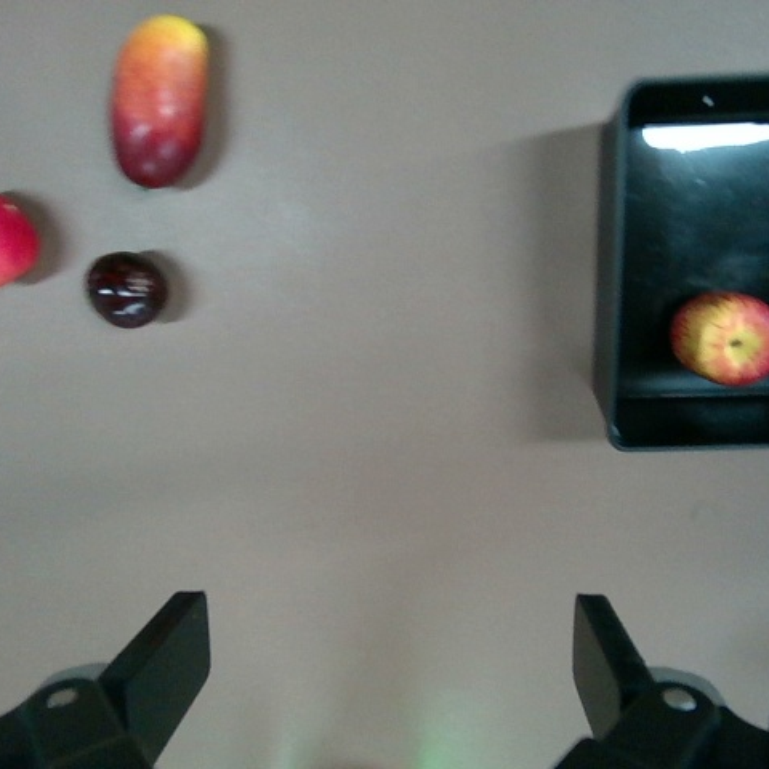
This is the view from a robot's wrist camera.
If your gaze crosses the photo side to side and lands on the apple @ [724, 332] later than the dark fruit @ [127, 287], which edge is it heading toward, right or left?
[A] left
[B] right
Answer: [B]
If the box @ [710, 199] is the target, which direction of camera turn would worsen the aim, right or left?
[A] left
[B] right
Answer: [A]
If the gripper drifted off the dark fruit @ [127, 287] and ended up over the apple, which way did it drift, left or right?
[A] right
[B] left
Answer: [A]
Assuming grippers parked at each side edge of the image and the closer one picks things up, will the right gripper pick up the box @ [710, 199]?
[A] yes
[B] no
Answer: [A]
